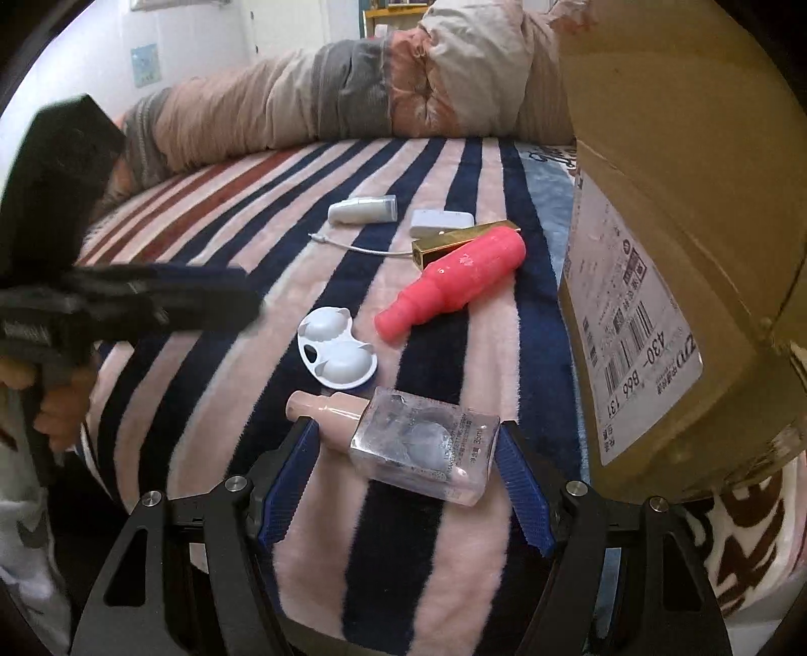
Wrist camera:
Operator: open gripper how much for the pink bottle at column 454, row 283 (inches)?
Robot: about 1.2in
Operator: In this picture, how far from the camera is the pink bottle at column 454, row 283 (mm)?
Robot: about 173mm
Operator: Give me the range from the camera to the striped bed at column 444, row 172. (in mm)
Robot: about 357mm
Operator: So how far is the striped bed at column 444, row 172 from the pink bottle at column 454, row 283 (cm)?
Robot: about 26.5cm
